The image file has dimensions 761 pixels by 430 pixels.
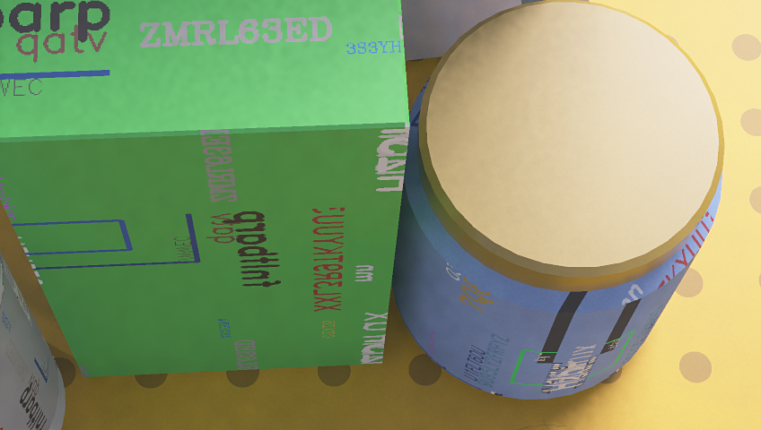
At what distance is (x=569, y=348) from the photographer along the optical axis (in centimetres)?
46.2

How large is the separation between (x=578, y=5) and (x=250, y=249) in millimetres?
113

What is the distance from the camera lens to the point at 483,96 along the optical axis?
43.5 cm

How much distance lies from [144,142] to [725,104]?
266 mm

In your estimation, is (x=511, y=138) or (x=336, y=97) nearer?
(x=336, y=97)

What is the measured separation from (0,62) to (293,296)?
127 mm

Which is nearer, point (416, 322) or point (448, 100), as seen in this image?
point (448, 100)

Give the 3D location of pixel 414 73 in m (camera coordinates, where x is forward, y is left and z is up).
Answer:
(0.560, -0.012, 0.049)

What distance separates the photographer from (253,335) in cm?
48.5

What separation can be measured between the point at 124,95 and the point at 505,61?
123 mm

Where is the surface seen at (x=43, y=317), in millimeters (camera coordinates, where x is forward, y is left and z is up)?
(522, 108, -33)

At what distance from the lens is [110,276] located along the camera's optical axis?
1.417 ft

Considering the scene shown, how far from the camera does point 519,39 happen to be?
1.449 ft

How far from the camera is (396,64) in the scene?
361mm

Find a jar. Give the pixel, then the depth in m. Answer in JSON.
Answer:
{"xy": [553, 196], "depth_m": 0.424}

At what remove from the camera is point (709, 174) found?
1.405 ft

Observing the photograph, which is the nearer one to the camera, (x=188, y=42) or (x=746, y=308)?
(x=188, y=42)

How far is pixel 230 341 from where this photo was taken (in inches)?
19.27
